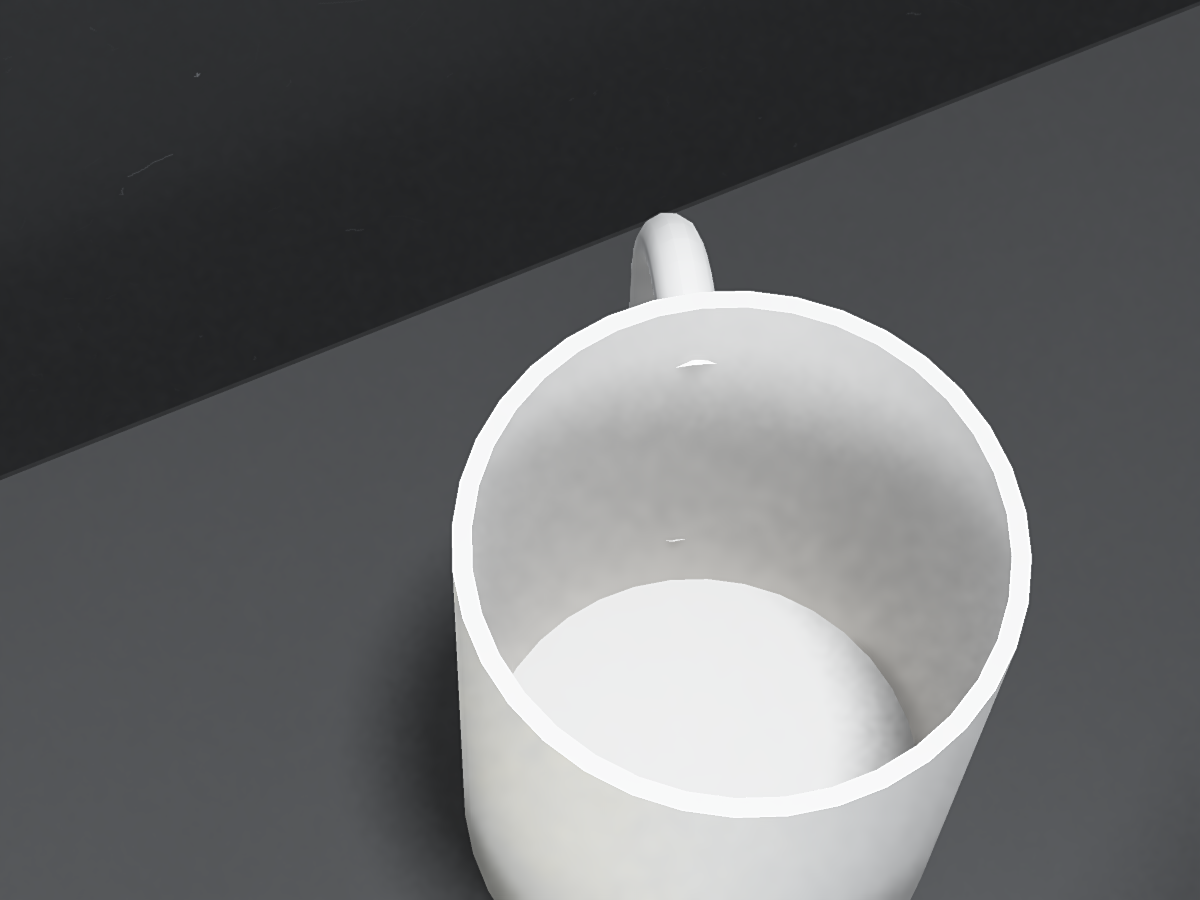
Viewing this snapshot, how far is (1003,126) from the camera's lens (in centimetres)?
57.8

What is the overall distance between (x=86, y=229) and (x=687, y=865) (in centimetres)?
25.4

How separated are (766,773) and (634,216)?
0.785 feet

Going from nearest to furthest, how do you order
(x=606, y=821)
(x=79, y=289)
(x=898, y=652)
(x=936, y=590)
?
(x=606, y=821) < (x=936, y=590) < (x=898, y=652) < (x=79, y=289)

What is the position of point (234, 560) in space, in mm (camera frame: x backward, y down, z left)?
(-528, 21, 70)

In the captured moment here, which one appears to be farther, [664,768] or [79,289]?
[79,289]

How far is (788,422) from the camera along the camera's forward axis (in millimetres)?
463

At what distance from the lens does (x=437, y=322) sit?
1.813 feet

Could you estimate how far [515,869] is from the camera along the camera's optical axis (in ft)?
1.526

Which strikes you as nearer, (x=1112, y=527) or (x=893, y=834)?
(x=893, y=834)

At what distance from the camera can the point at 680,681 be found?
515 millimetres

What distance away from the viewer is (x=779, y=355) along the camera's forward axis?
1.457ft

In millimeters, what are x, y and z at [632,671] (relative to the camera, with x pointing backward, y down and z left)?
(-515, 41, -6)

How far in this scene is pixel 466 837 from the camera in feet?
1.654

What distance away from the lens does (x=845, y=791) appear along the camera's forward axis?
396 mm

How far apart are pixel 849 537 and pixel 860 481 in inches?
0.85

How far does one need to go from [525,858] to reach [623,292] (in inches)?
5.66
